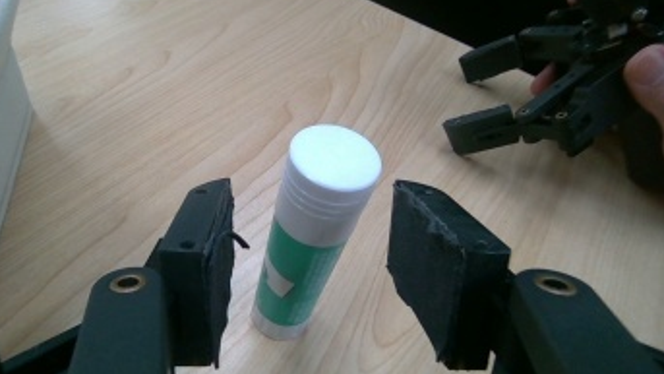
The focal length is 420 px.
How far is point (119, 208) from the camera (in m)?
0.209
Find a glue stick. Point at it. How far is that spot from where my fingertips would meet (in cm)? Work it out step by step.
Where the fingertips would meet: pixel (308, 215), depth: about 11.2 cm
Glue stick: pixel (316, 237), depth: about 12.0 cm
Ahead = object depth - fingertip depth = 12.0 - 11.2 = 0.8 cm
Right of the fingertips: about 0.3 cm
Down from the fingertips: about 0.6 cm
Total distance = sqrt(ahead^2 + right^2 + down^2) = sqrt(0.8^2 + 0.3^2 + 0.6^2) = 1.0 cm
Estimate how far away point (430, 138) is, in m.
0.284
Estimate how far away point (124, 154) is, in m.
0.232
